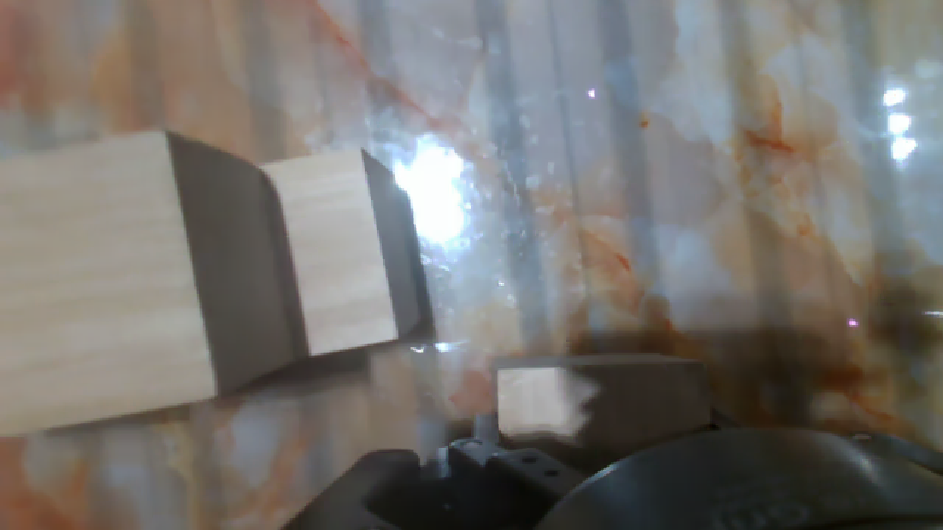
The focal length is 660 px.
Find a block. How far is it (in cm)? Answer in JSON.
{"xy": [604, 405], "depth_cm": 18.1}
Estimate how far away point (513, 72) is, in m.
0.253
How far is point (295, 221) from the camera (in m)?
0.199
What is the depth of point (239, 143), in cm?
25.8
